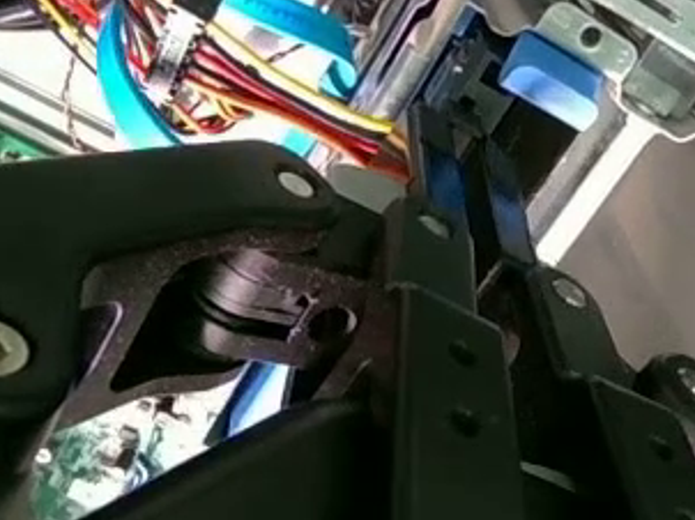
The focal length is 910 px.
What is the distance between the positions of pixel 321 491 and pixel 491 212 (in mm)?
65

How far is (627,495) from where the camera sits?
86 mm

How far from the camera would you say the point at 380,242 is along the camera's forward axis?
4.58 inches

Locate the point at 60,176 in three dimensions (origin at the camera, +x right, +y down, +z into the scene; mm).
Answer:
(-28, -8, 91)

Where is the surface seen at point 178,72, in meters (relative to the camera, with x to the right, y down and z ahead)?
(-0.029, -0.032, 0.155)

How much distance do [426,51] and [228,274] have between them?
2.74 inches

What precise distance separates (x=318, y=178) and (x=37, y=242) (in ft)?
0.136

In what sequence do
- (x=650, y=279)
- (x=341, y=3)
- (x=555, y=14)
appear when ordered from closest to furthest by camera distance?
(x=555, y=14) < (x=650, y=279) < (x=341, y=3)

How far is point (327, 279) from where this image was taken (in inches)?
4.36

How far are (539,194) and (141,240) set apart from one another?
93 mm

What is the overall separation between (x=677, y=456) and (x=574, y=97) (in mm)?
69

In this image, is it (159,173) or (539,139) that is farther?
(539,139)

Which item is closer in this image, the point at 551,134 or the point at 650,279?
the point at 551,134

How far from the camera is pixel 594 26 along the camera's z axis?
0.143 meters

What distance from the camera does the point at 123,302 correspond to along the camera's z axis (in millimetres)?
93

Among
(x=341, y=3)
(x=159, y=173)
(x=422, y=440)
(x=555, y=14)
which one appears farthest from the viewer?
(x=341, y=3)

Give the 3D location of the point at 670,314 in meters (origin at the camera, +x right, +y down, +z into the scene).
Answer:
(0.080, 0.013, 0.223)

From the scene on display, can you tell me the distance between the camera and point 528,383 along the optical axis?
11.2 centimetres

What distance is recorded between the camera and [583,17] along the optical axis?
0.466 feet

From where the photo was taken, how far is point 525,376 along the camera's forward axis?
0.371ft

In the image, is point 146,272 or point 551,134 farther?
point 551,134

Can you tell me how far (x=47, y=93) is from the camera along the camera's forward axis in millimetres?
309
